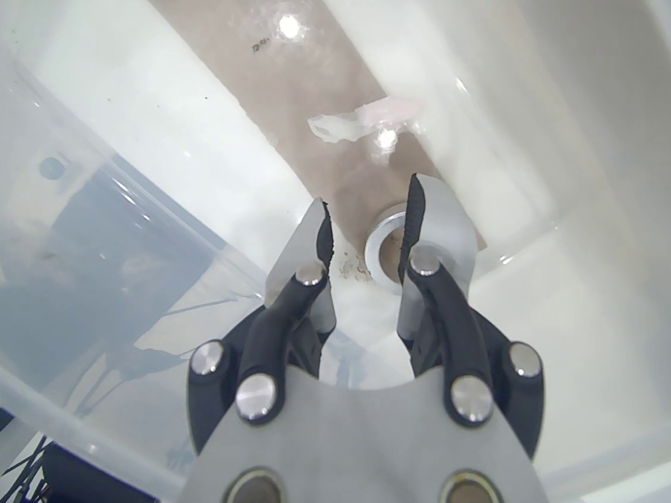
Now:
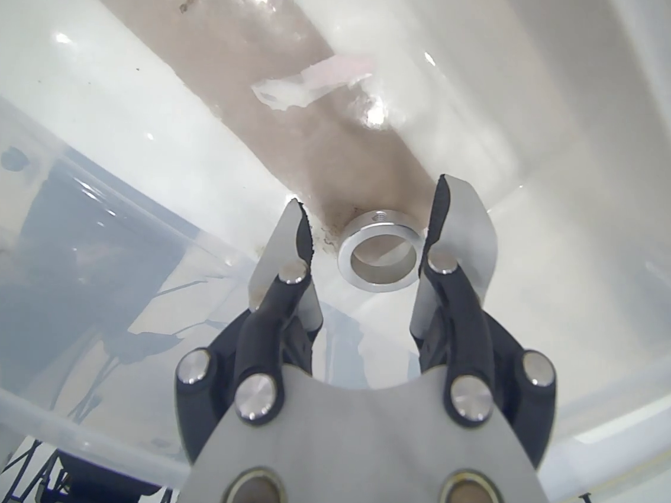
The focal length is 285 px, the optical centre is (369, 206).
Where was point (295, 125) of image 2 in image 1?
[342, 156]
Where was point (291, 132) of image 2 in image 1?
[338, 163]
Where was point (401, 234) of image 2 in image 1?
hidden
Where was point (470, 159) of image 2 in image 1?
[504, 198]
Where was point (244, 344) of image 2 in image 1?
on the gripper
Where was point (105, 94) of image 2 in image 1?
[170, 116]
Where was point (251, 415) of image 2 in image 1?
on the gripper
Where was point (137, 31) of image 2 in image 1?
[209, 64]
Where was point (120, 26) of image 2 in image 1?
[194, 57]
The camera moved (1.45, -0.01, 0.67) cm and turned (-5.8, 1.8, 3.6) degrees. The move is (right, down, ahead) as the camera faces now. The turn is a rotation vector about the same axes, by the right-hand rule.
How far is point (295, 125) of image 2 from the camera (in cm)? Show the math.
Same point in image 1: (342, 156)
Lens distortion: small
With the camera's turn undone = (342, 156) rotated by (5.8, -1.8, -3.6) degrees = (328, 128)
Shift in x = 328 - 295 = 33 px
Pixels from centre = 328 - 369 = -41 px
Depth = (focal length × move right - pixels from centre × move ahead) / shift = (285 × 1.45 - (-41) × 0.67) / 33 = (413.25 - (-27.47)) / 33 = 440.72 / 33 = 13.4 cm
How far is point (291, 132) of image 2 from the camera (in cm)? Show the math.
Same point in image 1: (338, 163)
Lens distortion: small
With the camera's turn undone = (338, 163) rotated by (5.8, -1.8, -3.6) degrees = (325, 135)
Shift in x = 325 - 291 = 34 px
Pixels from centre = 325 - 369 = -44 px
Depth = (focal length × move right - pixels from centre × move ahead) / shift = (285 × 1.45 - (-44) × 0.67) / 34 = (413.25 - (-29.48)) / 34 = 442.73 / 34 = 13.0 cm
